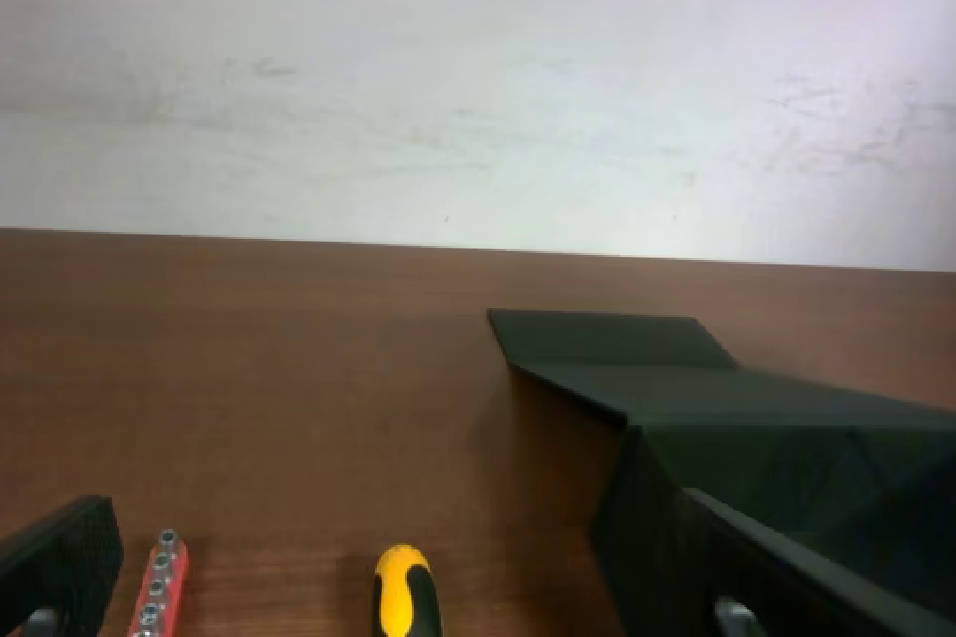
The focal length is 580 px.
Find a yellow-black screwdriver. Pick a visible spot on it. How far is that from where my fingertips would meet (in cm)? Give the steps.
Where the fingertips would meet: at (390, 523), depth ~ 9.5 cm
Yellow-black screwdriver: at (406, 604), depth ~ 23.5 cm
Ahead = object depth - fingertip depth = 23.5 - 9.5 = 14.0 cm
Right of the fingertips ~ 0.5 cm
Down from the fingertips ~ 8.3 cm
Total distance = sqrt(ahead**2 + right**2 + down**2) = sqrt(14.0**2 + 0.5**2 + 8.3**2) = 16.3 cm
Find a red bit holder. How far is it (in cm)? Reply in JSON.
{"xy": [167, 568], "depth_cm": 25.4}
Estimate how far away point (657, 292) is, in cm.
60.1
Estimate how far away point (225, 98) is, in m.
0.545
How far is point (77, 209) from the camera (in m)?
0.582
